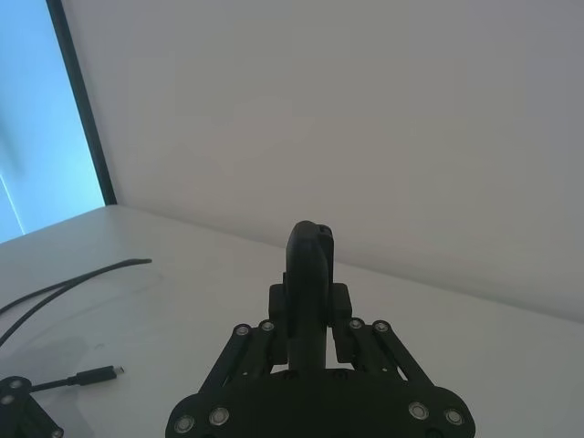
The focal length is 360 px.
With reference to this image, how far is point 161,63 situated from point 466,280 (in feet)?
1.635

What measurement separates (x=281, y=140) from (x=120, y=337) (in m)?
0.284

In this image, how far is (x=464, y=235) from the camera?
0.376 meters

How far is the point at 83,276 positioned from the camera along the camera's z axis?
0.446 meters

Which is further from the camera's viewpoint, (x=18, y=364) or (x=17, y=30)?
(x=17, y=30)

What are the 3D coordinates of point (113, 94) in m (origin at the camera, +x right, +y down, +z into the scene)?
(-0.305, -0.211, 0.603)

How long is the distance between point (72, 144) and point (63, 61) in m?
0.253

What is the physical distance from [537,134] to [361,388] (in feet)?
1.002

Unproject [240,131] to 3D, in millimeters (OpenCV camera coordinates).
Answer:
(-72, -118, 487)

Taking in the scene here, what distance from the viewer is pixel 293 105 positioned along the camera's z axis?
1.404 ft

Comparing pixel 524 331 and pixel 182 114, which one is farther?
pixel 182 114

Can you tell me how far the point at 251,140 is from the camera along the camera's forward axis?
482 mm

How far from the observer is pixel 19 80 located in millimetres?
852

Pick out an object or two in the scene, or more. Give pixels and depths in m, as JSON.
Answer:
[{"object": "blue panel", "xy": [36, 119], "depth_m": 0.876}]

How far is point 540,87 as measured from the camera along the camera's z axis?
0.968 feet

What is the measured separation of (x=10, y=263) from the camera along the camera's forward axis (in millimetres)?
490

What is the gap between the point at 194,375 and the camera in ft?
0.938

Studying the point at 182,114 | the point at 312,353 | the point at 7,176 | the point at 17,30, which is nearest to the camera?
the point at 312,353
